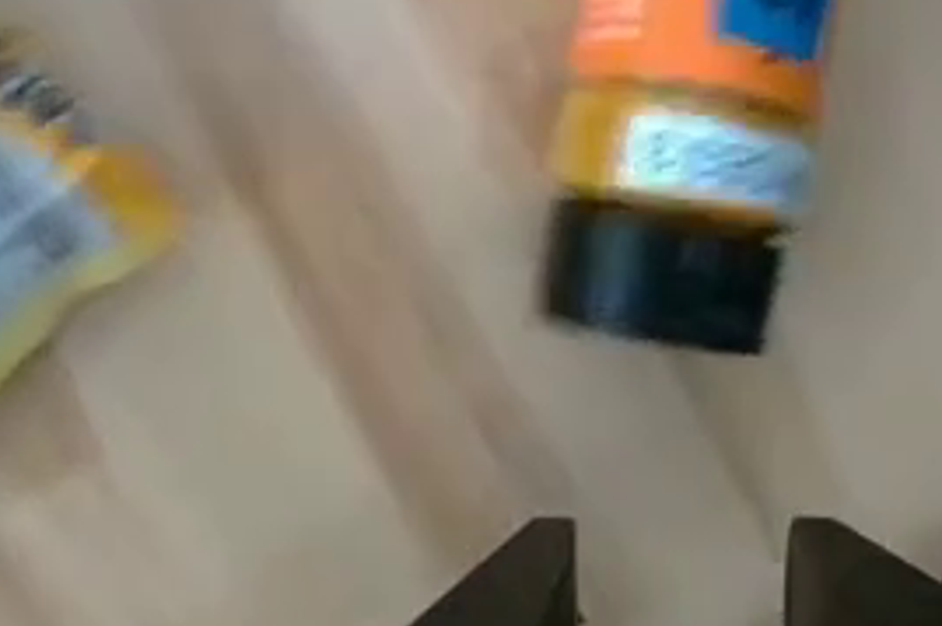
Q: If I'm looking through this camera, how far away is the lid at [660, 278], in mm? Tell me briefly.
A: The camera sees the lid at [660, 278] at a depth of 191 mm.
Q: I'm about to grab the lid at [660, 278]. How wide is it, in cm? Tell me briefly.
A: The lid at [660, 278] has a width of 2.1 cm.
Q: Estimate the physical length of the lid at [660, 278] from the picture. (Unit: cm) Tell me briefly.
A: At full length, the lid at [660, 278] measures close to 3.9 cm.
